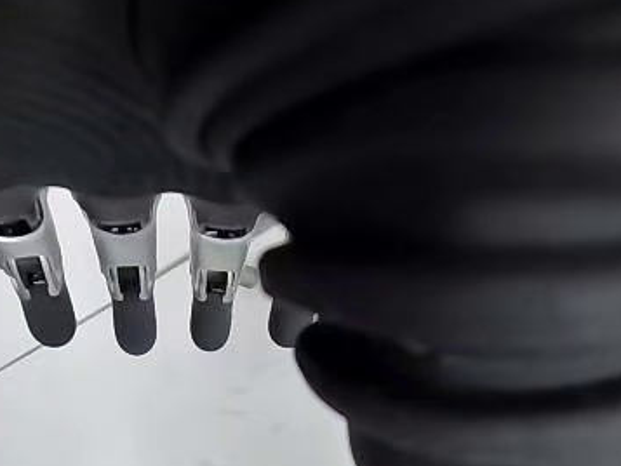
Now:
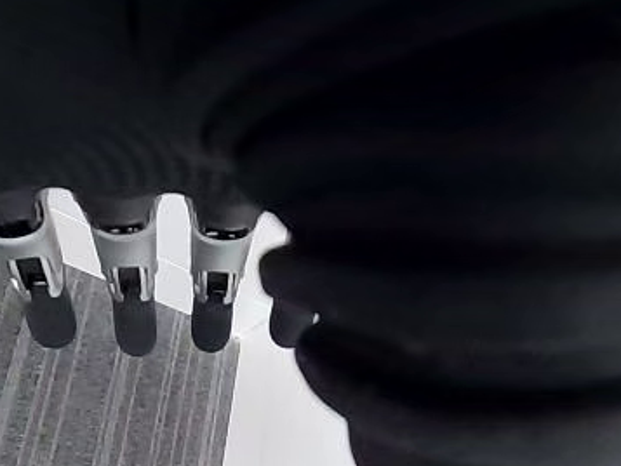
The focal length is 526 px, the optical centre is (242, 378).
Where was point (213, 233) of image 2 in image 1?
on the gripper
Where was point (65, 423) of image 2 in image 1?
out of view
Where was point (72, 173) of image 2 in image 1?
on the gripper
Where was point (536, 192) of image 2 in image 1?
on the gripper
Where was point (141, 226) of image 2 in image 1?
on the gripper
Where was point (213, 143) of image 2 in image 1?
on the gripper
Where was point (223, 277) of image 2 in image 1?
on the gripper
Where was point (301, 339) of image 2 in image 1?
on the gripper
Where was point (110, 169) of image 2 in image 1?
on the gripper
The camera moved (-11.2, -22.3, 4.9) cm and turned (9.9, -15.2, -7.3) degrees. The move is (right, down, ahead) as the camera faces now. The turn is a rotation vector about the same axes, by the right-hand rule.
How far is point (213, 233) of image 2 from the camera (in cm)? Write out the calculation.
Same point in image 1: it moves with the camera, so can't triangulate
Estimated depth ≈ 13.2 cm
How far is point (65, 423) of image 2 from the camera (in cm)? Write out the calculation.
Same point in image 1: out of view, so can't triangulate
Estimated depth ≈ 58.7 cm
